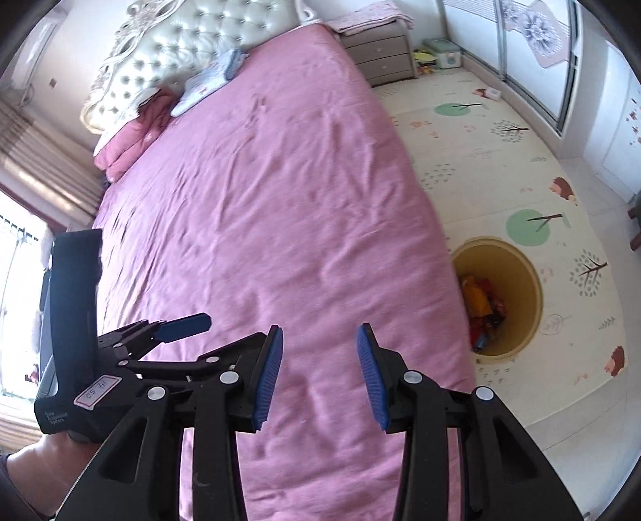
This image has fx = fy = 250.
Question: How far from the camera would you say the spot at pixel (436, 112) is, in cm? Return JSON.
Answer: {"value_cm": 105.4}

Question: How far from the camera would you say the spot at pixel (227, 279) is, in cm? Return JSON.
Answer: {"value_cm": 41.3}

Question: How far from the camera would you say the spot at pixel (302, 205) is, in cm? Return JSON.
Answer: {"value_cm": 41.4}

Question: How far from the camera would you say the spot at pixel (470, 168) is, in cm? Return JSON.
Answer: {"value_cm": 86.8}

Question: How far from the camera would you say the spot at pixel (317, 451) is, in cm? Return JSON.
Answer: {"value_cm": 24.4}

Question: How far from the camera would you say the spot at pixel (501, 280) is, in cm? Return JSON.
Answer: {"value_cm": 57.5}

